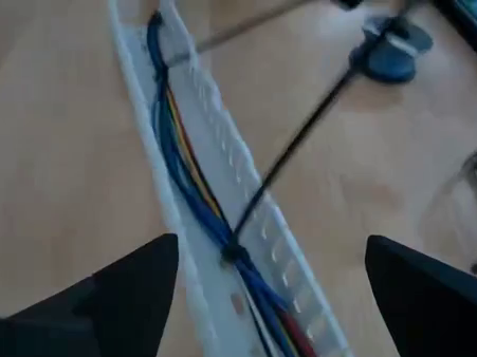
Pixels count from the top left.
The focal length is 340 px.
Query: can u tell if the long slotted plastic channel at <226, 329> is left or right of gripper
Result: left
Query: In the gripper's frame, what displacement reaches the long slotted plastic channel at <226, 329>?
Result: left by 18 mm, down by 76 mm and forward by 48 mm
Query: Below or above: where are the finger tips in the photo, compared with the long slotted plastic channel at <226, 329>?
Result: above
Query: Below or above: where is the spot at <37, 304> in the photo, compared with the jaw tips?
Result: below
